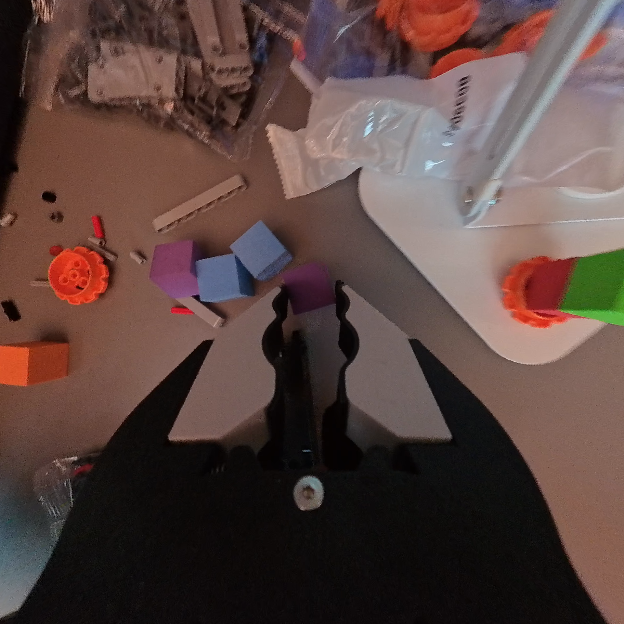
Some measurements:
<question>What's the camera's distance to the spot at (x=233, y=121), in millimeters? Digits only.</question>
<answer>171</answer>
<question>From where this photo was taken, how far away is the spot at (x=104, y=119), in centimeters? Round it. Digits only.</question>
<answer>19</answer>
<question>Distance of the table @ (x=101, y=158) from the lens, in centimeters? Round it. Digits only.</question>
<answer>19</answer>
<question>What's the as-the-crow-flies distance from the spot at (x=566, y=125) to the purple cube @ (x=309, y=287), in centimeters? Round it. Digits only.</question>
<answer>14</answer>
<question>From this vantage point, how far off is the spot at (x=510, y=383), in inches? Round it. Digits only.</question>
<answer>6</answer>
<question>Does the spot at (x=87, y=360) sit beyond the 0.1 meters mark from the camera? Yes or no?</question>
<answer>yes</answer>
